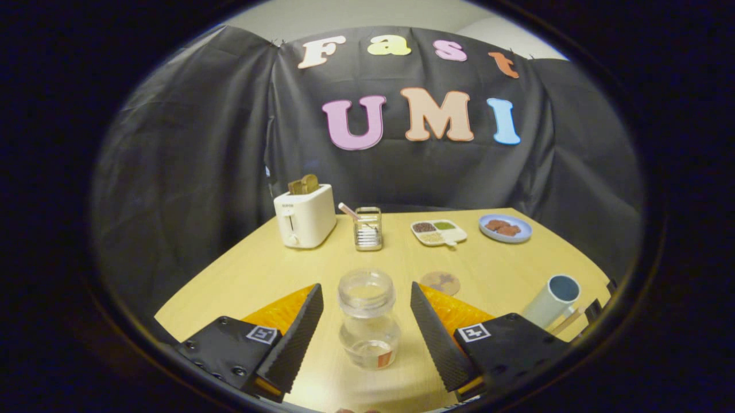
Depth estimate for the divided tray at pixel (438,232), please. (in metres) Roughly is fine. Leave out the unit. 0.52
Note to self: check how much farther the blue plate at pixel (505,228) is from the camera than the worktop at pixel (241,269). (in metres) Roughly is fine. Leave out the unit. 0.17
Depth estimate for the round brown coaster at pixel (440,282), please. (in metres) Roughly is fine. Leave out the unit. 0.34
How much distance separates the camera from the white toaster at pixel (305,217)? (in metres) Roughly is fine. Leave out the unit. 0.44
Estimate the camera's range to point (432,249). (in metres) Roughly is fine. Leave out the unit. 0.47
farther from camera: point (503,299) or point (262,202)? point (262,202)
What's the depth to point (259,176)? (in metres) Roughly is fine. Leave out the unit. 0.73
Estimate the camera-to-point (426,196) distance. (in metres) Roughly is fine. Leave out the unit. 0.84
